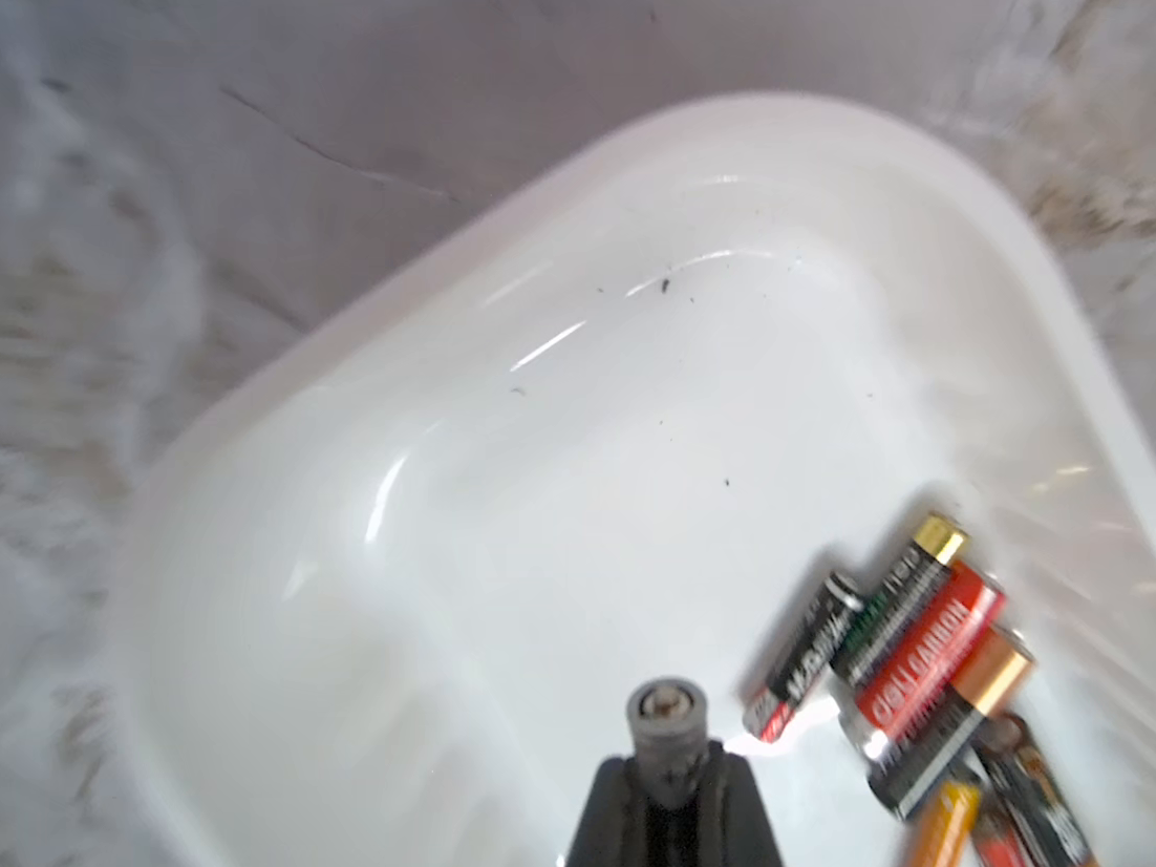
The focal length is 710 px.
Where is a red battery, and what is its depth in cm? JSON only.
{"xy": [970, 600], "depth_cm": 16.7}
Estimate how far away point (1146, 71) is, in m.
0.16
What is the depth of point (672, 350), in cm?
16.6
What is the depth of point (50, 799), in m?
0.19
